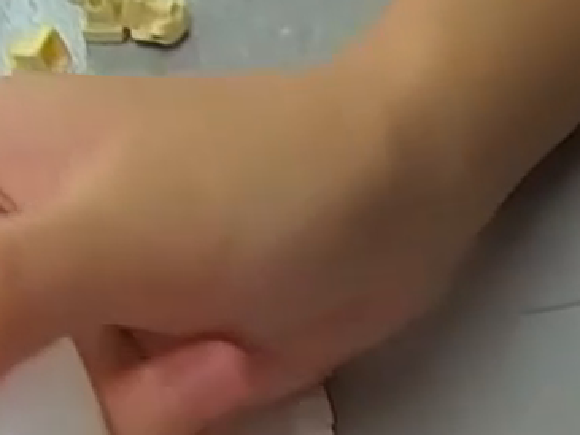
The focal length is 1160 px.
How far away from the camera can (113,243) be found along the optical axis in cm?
16.2

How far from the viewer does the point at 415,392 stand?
230 mm

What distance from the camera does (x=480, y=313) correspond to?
240 millimetres

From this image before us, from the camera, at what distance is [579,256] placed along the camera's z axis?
250 millimetres

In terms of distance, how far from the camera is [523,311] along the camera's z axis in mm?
241

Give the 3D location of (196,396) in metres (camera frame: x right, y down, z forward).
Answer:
(-0.014, 0.027, 0.176)

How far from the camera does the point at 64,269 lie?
156 mm

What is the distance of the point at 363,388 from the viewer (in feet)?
0.749

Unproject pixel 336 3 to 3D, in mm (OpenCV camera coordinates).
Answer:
(12, -55, 310)

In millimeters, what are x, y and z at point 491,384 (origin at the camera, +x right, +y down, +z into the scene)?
(41, 34, 231)

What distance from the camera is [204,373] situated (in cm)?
17.5

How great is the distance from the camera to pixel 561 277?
246mm
